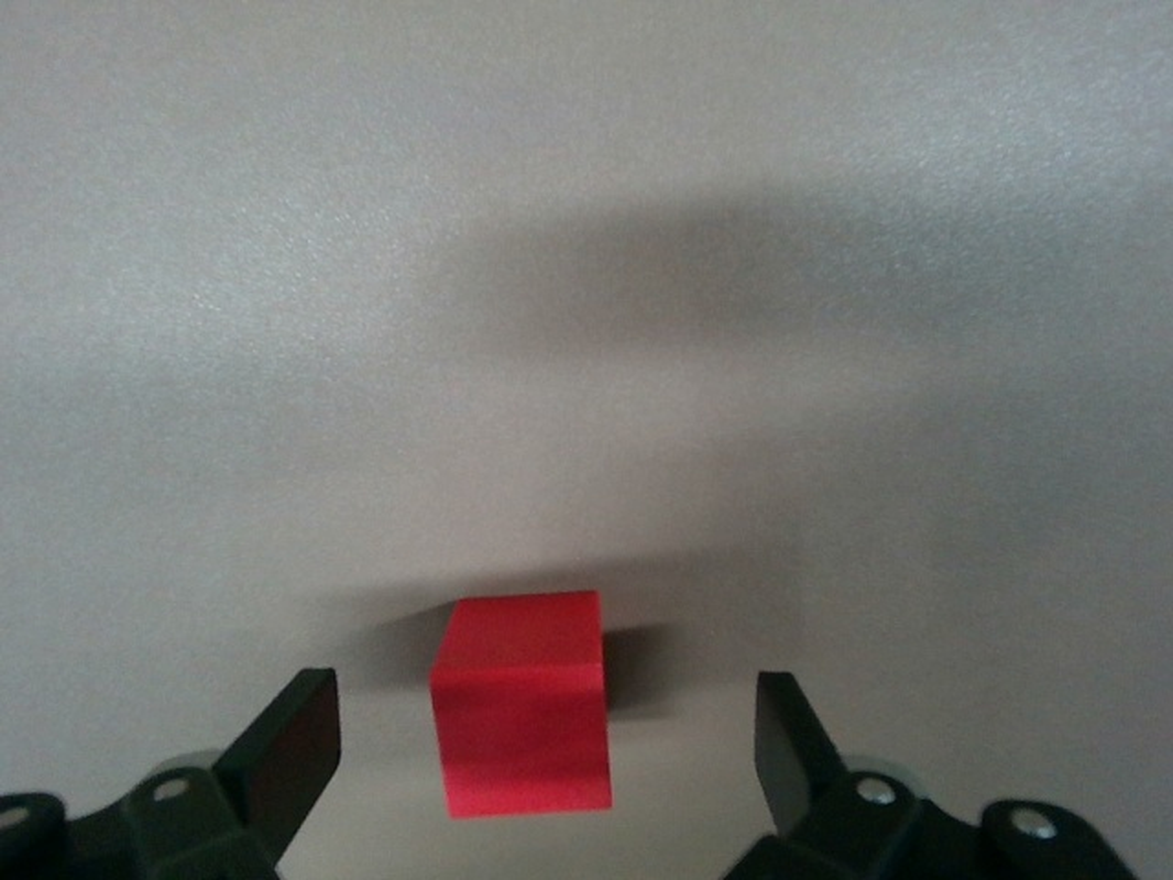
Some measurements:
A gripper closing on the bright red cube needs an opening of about 3.3cm.
